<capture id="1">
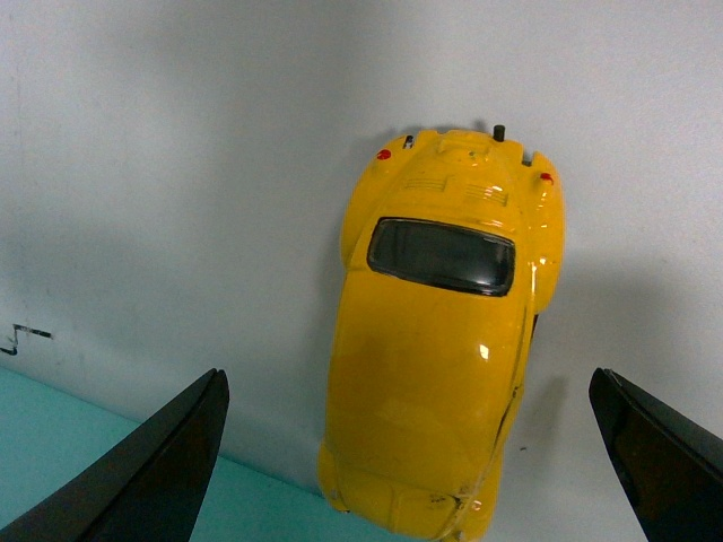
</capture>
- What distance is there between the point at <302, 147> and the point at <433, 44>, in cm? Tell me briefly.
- About 4cm.
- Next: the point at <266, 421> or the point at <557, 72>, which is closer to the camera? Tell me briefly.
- I'd say the point at <557, 72>.
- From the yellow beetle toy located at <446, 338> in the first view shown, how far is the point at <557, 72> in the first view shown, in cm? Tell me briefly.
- Close to 6cm.
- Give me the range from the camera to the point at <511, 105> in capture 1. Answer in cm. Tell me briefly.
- It's roughly 10cm from the lens.
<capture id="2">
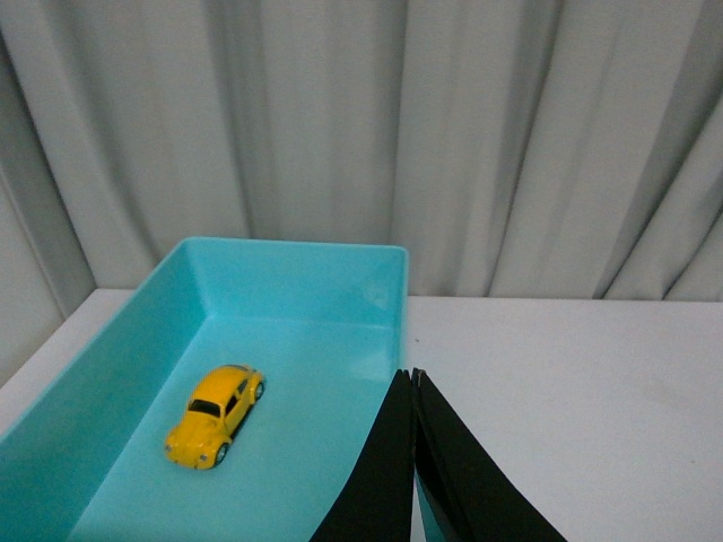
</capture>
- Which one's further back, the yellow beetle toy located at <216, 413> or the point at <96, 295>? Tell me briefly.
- The point at <96, 295>.
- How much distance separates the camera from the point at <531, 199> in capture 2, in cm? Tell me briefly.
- Looks like 47cm.
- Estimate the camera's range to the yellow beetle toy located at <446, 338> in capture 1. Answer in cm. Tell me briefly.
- Estimated at 8cm.
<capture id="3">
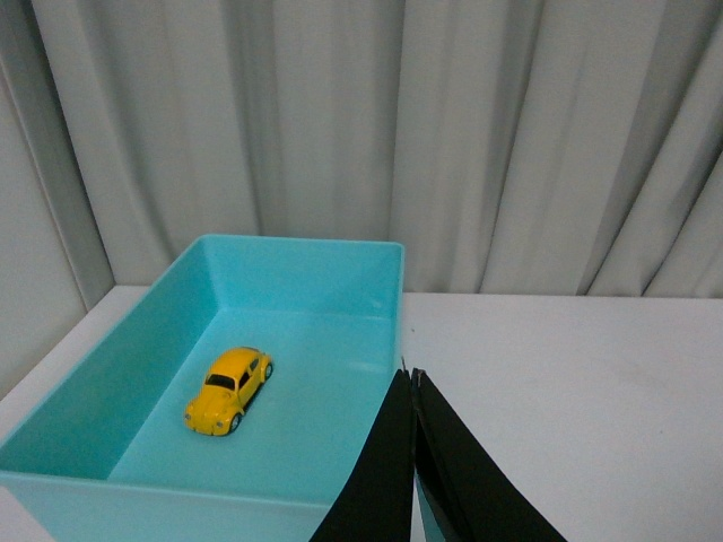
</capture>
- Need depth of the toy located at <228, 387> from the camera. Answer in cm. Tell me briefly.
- It's roughly 40cm from the lens.
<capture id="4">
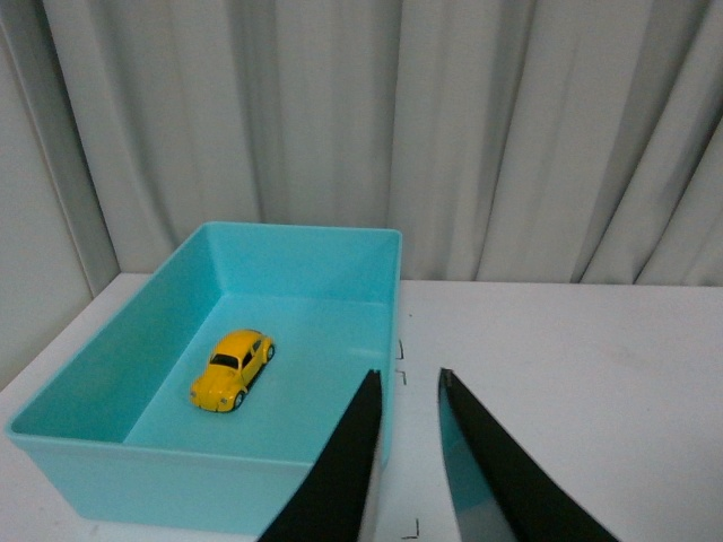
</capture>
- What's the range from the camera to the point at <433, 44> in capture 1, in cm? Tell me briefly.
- Looks like 10cm.
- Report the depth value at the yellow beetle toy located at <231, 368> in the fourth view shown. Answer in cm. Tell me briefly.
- Somewhere near 42cm.
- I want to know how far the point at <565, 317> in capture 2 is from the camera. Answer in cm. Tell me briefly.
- Roughly 54cm from the viewpoint.
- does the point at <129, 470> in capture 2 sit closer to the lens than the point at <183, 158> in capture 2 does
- yes
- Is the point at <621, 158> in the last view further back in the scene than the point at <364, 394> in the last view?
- yes
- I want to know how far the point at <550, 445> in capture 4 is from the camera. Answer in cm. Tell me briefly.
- Somewhere near 40cm.
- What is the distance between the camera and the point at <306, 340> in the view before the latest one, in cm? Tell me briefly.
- Close to 52cm.
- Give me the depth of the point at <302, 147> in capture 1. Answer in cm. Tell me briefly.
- Maybe 12cm.
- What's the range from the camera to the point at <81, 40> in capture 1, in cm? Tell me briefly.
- Roughly 13cm.
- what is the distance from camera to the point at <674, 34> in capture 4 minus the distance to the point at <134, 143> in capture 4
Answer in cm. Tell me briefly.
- Approximately -7cm.
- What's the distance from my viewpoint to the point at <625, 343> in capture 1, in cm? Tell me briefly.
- That's 11cm.
